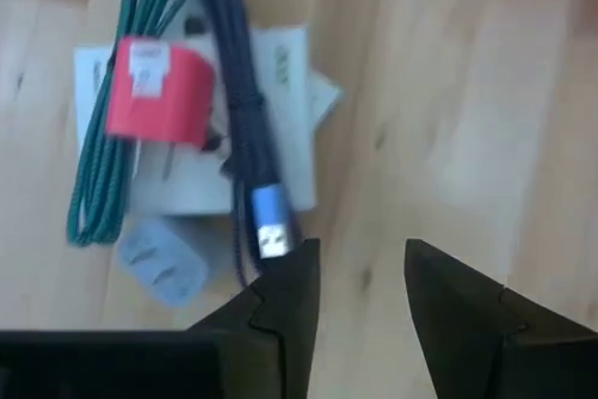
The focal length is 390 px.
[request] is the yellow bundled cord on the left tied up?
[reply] That cord is green, not yellow.
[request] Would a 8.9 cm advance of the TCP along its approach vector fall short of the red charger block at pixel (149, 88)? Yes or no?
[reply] no
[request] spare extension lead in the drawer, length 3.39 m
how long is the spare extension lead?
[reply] The spare extension lead is 3.39 m long.
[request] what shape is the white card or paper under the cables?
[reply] flat and rectangular
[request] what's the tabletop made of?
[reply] It looks like it's made of wood.
